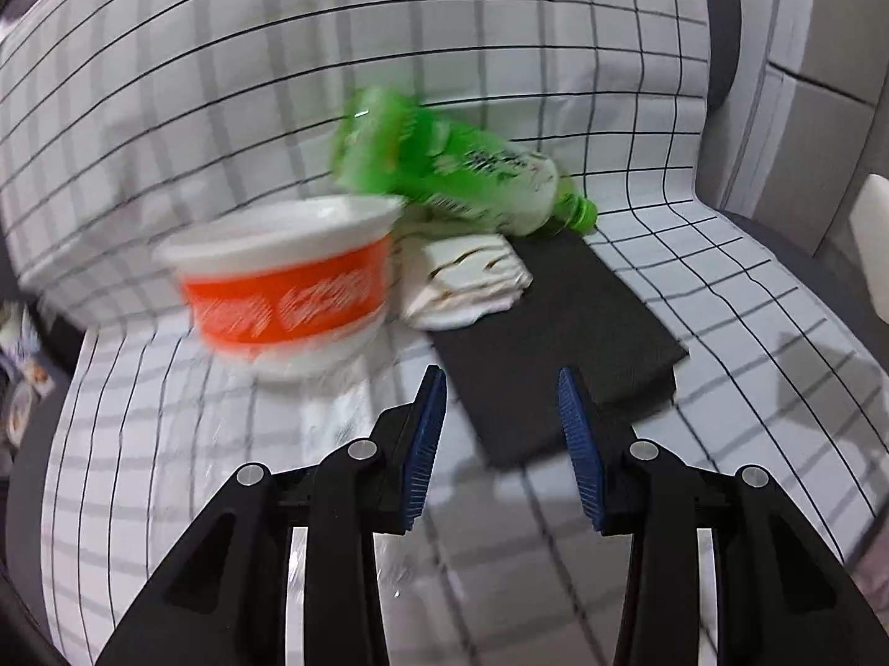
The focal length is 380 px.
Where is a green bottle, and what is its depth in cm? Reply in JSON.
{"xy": [398, 146], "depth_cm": 19.6}
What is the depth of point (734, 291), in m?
0.256
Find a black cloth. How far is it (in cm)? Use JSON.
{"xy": [577, 314], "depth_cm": 19.2}
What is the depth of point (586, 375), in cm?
16.1
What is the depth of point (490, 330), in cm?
19.6
